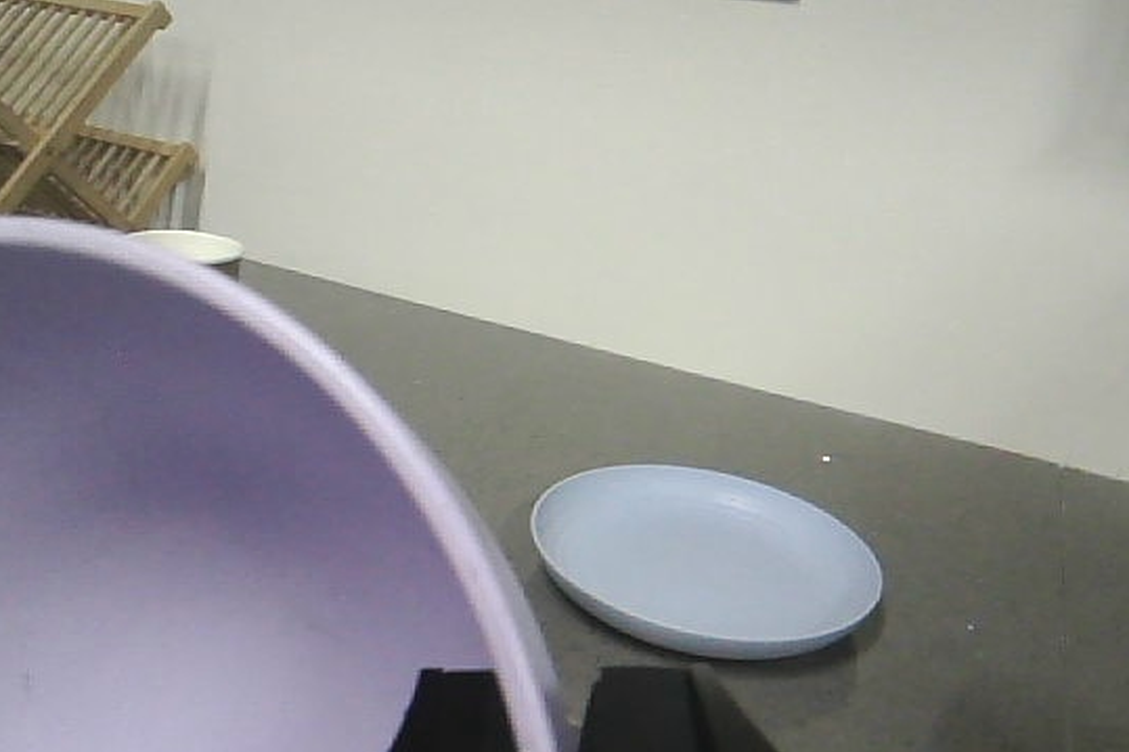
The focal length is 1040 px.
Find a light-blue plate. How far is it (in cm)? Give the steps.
Location: (700, 562)
Endpoints: (533, 529), (879, 598)
Size in the image = sqrt((879 - 533)^2 + (598 - 529)^2) = 353 px
Physical size ≈ 21.6 cm
Distance from the camera = focal length * physical size / size in the image = 1040 * 21.6 / 353 = 63.6 cm
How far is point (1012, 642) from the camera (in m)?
0.66
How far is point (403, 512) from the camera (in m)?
0.13
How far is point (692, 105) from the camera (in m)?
1.00
